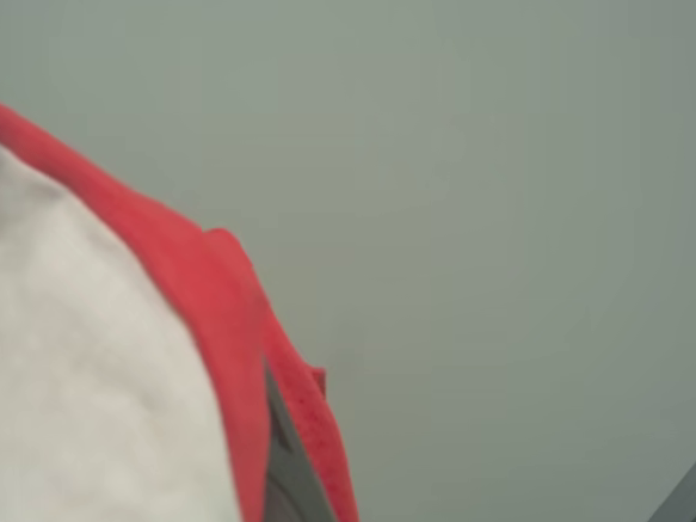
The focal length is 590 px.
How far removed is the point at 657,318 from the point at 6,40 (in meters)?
0.760

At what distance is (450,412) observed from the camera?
2.175 ft

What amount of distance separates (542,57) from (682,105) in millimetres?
116

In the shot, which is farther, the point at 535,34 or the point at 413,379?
the point at 413,379

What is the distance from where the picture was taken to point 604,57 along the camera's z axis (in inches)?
22.15

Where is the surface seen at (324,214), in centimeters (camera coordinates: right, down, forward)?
(-2.6, -4.8, 64.0)

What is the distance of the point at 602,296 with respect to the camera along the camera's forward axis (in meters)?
0.609

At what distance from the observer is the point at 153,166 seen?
26.13 inches

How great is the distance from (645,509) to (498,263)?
289mm

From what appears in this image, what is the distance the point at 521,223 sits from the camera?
0.607 metres

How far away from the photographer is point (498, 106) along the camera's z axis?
586 millimetres

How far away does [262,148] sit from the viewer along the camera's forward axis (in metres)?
0.635

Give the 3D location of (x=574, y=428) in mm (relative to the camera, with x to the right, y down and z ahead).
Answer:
(221, 169, 640)

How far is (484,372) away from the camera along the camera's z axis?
2.122ft

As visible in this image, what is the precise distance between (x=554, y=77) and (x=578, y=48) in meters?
0.027

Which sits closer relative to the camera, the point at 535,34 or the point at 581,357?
the point at 535,34

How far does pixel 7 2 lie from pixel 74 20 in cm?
9.9

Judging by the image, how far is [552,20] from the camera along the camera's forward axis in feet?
1.843

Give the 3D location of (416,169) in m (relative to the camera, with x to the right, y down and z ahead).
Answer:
(0.062, -0.088, 0.612)

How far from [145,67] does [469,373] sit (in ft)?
1.578
